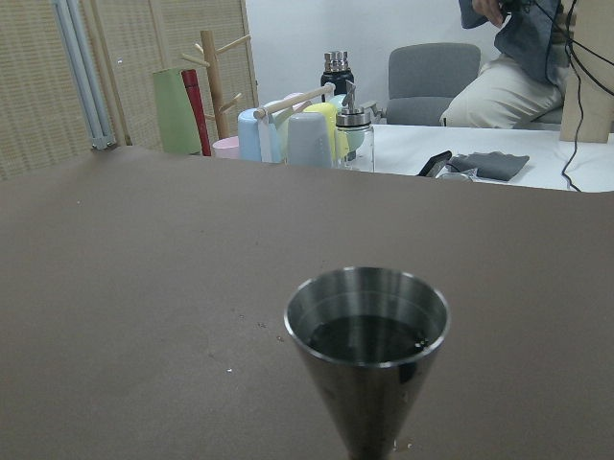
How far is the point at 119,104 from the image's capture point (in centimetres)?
137.6

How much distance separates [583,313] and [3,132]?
52.40 inches

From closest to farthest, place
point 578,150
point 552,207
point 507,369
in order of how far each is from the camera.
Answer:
point 507,369
point 552,207
point 578,150

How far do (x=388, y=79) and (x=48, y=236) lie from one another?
2.065 m

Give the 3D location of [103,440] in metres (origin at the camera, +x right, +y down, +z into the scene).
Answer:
(-0.109, 0.111, 0.238)

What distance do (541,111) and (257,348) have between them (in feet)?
4.307

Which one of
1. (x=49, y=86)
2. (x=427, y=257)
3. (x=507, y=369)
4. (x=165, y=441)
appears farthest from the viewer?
(x=49, y=86)

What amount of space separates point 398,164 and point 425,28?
1.599 metres

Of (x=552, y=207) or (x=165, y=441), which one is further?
(x=552, y=207)

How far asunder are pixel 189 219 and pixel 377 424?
0.408 metres

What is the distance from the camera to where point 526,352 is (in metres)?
0.269

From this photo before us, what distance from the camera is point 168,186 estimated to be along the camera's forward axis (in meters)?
0.617

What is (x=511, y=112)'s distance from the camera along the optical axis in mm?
1235

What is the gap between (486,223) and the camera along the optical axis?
42.8 centimetres

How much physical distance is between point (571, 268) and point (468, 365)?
0.146 m

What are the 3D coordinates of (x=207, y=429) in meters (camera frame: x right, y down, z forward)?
(-0.053, 0.106, 0.238)

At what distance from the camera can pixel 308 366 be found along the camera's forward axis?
0.417ft

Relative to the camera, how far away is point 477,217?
0.445 meters

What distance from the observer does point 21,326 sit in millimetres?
341

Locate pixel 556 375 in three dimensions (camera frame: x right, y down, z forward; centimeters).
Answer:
(14.0, 8.1, 25.1)

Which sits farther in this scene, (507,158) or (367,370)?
(507,158)

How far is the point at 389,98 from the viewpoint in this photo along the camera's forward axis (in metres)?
2.303

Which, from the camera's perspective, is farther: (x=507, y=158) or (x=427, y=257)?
(x=507, y=158)
